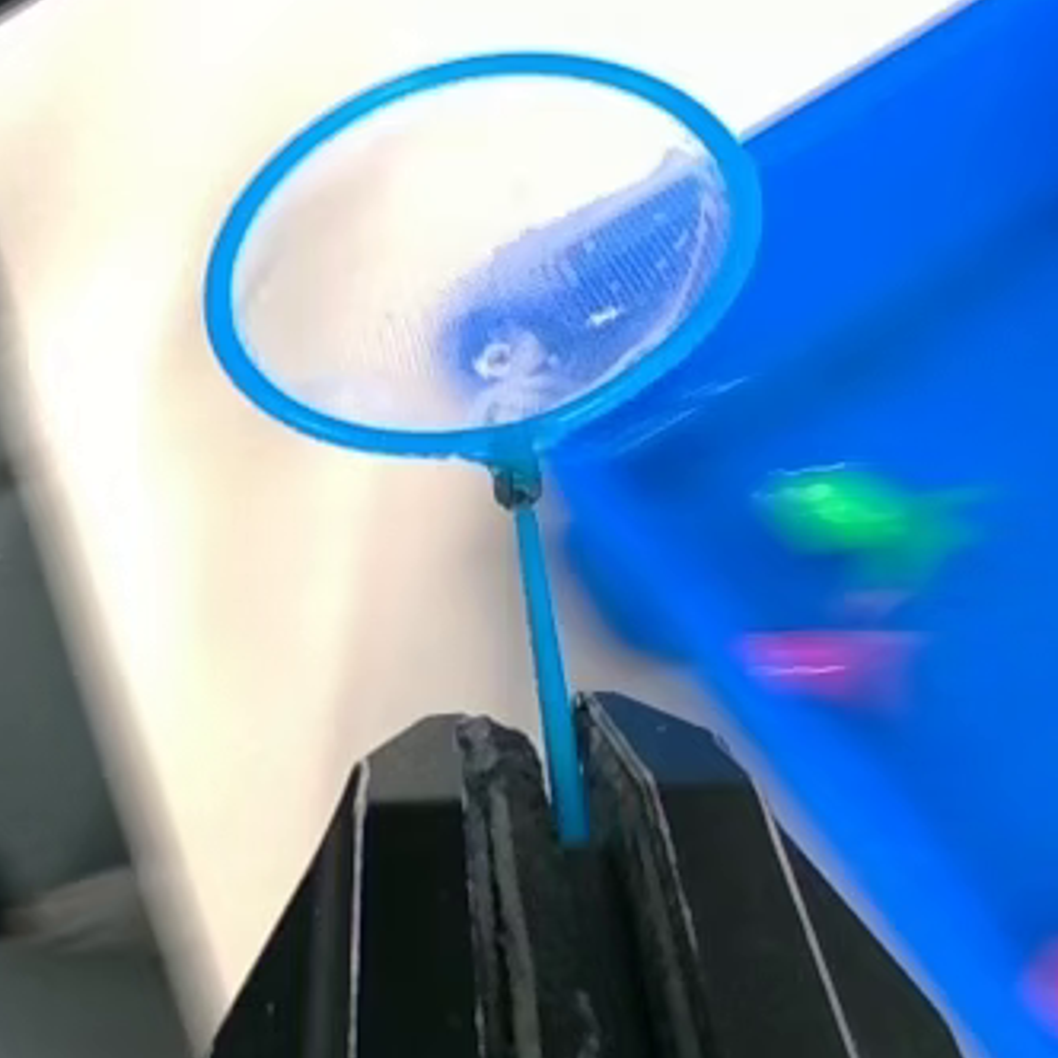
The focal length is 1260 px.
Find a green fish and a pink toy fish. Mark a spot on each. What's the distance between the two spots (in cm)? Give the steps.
Green fish: at (836, 511), depth ≈ 27.8 cm
Pink toy fish: at (852, 670), depth ≈ 26.2 cm
Difference in the image plane ≈ 3.5 cm
Depth difference = 27.8 - 26.2 = 1.6 cm
Distance = √(difference in the image plane² + depth difference²) = √(3.5² + 1.6²) = 3.8 cm
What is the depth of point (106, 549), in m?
0.382
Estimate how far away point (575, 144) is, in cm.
17.6
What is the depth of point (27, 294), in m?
0.477
